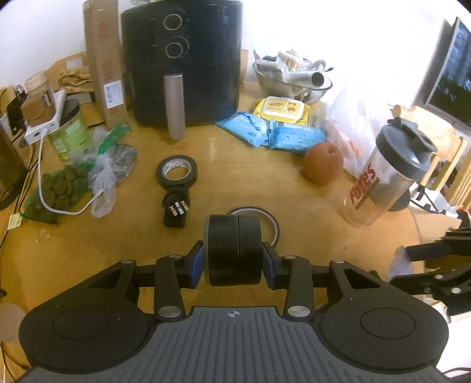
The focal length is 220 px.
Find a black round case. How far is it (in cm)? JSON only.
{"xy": [234, 249], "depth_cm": 13.4}
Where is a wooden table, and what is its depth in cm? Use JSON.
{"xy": [265, 183], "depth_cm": 38.7}
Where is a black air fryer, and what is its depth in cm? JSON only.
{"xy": [182, 59], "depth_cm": 33.0}
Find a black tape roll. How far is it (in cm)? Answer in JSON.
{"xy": [177, 171], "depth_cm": 38.7}
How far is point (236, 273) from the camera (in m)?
0.136
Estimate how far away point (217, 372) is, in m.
0.037
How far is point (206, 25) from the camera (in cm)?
29.3
